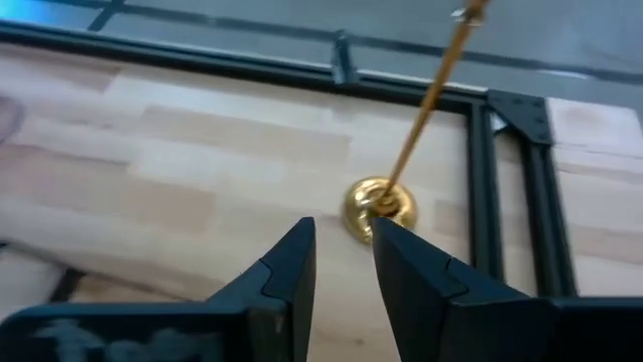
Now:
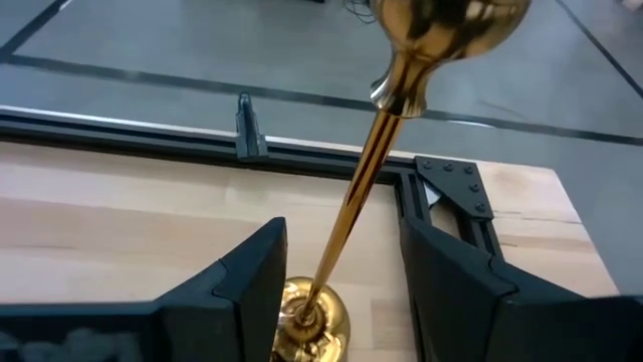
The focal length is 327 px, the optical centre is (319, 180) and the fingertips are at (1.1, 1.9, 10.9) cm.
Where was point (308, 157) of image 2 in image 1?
[395, 87]
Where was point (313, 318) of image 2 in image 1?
[391, 200]
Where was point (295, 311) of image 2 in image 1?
[376, 196]
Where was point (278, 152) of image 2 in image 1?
[369, 81]
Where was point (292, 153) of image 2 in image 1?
[381, 83]
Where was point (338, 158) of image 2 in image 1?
[421, 89]
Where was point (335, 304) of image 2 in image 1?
[406, 197]
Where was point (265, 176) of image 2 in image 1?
[356, 102]
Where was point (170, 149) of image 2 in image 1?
[280, 76]
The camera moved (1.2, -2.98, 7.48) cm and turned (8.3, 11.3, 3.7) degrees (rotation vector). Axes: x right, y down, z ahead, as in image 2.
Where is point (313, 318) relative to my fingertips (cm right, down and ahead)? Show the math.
Same point in image 1: (391, 200)
Lens distortion: small
Corrected for the turn = (391, 200) rotated by (-8.3, -11.3, -3.7) degrees = (329, 245)
Shift in y = 245 − 318 = -73 px
Pixels from centre = 245 − 180 = 65 px
Depth = (focal length × move down − pixels from centre × move ahead) ÷ shift = (327 × (-2.98) − 65 × 7.48) ÷ (-73) = (-974.46 − 486.2) ÷ (-73) = -1460.66 ÷ (-73) = 20.0 cm
Right of the camera = (x − centre x) × depth ÷ focal length = (313 − 319) × 20.0 ÷ 327 = -0.4 cm
Down from the camera = (y − centre y) × depth ÷ focal length = (318 − 180) × 20.0 ÷ 327 = 8.4 cm
From the fingertips = (right, down, depth) − fingertips = (-0.4, 8.4, 20.0) − (1.1, 1.9, 10.9) = (-1.5, 6.5, 9.1) cm
Between the fingers? no
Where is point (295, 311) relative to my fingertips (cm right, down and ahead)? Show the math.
Same point in image 1: (376, 196)
Lens distortion: small
Corrected for the turn = (376, 196) rotated by (-8.3, -11.3, -3.7) degrees = (314, 242)
Shift in y = 242 − 311 = -69 px
Pixels from centre = 242 − 180 = 62 px
Depth = (focal length × move down − pixels from centre × move ahead) ÷ shift = (327 × (-2.98) − 62 × 7.48) ÷ (-69) = (-974.46 − 463.76) ÷ (-69) = -1438.22 ÷ (-69) = 20.8 cm
Right of the camera = (x − centre x) × depth ÷ focal length = (295 − 319) × 20.8 ÷ 327 = -1.5 cm
Down from the camera = (y − centre y) × depth ÷ focal length = (311 − 180) × 20.8 ÷ 327 = 8.3 cm
From the fingertips = (right, down, depth) − fingertips = (-1.5, 8.3, 20.8) − (1.1, 1.9, 10.9) = (-2.6, 6.4, 9.9) cm
Between the fingers? no
